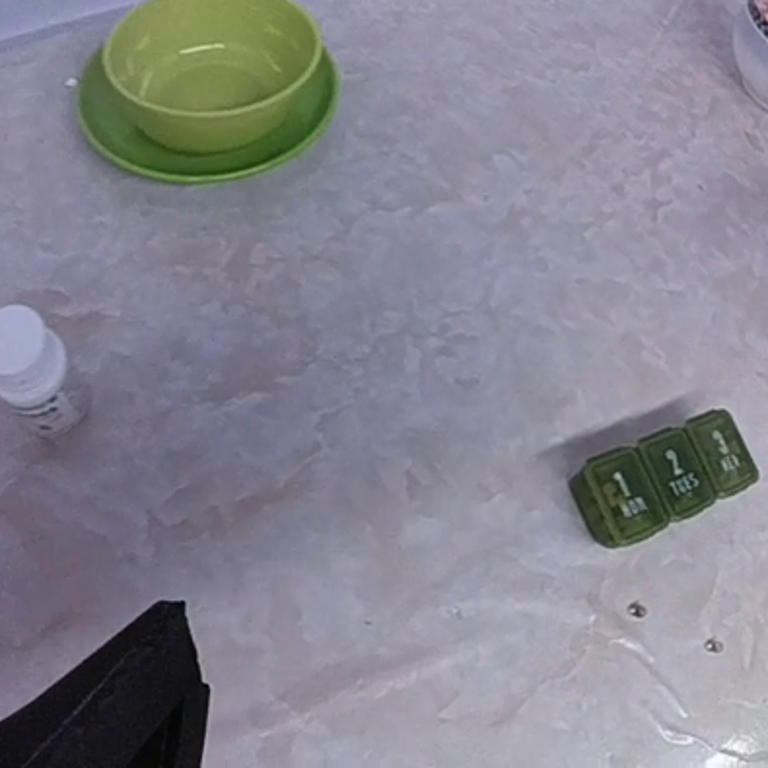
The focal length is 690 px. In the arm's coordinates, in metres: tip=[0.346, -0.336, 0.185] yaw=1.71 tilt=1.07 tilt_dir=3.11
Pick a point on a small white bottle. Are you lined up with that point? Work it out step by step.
Small white bottle: pixel (24, 360)
Where the gripper would land if lowered straight down: (360, 681)
Gap right in the picture ≈ -0.134 m
Gap up in the picture ≈ 0.090 m
Picture right, in the arm's axes = (cos(yaw), sin(yaw)) = (cos(1.71), sin(1.71)) = (-0.139, 0.990)
Picture up, in the arm's axes = (-sin(yaw), cos(yaw)) = (-0.990, -0.139)
Move = gap right * picture right + gap up * picture up = -0.134 * (-0.139, 0.990) + 0.090 * (-0.990, -0.139) = (-0.070, -0.145) m
New position = tip + move = (0.346, -0.336) + (-0.070, -0.145) = (0.276, -0.481) m
Distance to move = sqrt((-0.070)^2 + (-0.145)^2) = 0.161 m
Lined up (within 0.02 m)? 0.161 >= 0.02, so no
